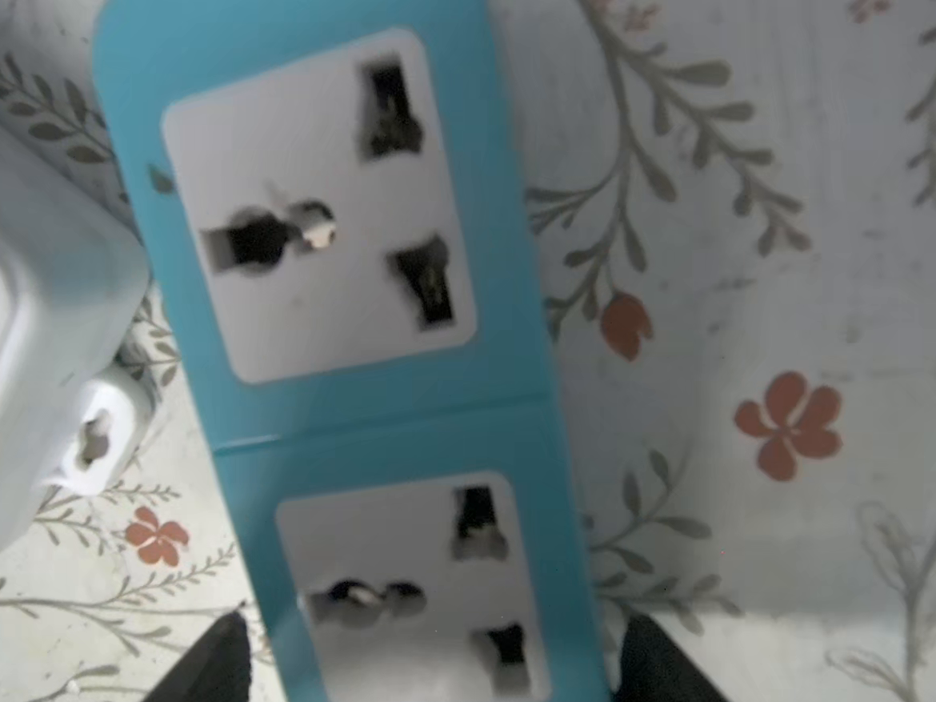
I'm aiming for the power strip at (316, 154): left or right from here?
left

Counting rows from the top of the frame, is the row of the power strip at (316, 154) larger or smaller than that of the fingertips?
smaller

